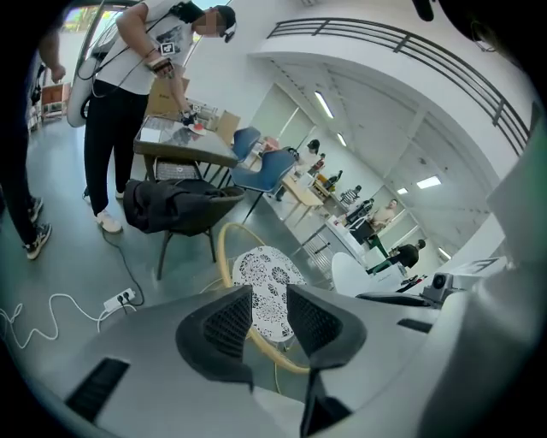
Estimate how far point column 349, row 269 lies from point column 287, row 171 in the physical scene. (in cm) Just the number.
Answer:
93.5
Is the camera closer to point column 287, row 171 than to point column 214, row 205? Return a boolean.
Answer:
False
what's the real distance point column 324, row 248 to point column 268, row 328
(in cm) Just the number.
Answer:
140.6
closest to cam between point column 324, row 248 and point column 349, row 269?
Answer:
point column 349, row 269
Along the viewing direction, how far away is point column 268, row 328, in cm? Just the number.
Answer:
38.3
